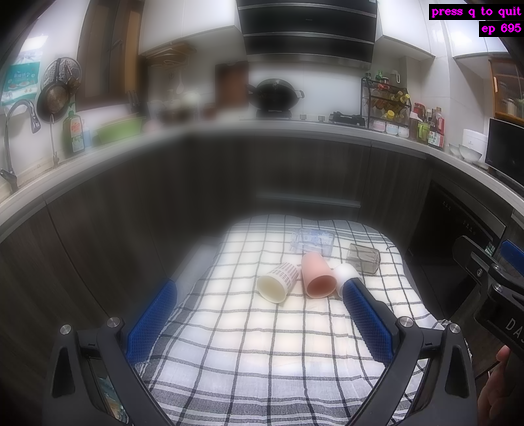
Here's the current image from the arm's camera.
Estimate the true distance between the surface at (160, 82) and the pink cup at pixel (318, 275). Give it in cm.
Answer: 178.6 cm
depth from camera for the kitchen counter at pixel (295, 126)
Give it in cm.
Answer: 86.6 cm
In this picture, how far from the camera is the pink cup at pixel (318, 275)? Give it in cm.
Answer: 40.6 cm
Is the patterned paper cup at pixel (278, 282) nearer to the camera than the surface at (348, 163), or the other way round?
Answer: the patterned paper cup at pixel (278, 282)
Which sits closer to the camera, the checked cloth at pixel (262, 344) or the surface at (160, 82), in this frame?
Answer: the checked cloth at pixel (262, 344)
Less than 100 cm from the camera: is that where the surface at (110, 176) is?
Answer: yes
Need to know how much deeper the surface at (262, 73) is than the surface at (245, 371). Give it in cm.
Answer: 93.1 cm
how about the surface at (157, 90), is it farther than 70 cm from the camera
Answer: yes
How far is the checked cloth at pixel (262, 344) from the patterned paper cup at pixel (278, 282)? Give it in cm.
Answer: 13.3 cm
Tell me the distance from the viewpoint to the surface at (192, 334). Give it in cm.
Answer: 32.6 cm
